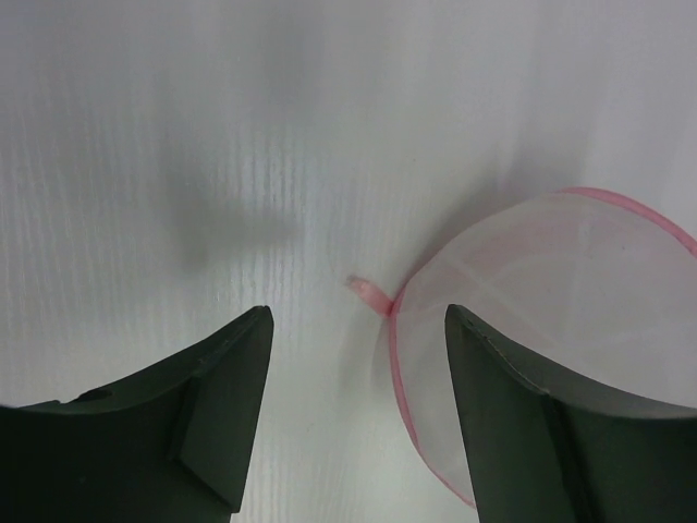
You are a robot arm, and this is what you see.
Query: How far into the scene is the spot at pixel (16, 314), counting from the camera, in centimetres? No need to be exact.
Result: 14 cm
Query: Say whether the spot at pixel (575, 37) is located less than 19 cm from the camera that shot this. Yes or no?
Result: no
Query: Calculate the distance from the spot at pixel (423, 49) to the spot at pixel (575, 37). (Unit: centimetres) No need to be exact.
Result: 12 cm
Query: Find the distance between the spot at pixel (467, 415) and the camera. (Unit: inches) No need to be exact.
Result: 5 in
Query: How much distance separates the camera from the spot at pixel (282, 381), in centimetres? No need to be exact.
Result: 20 cm
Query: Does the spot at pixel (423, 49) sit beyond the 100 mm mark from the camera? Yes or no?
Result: yes
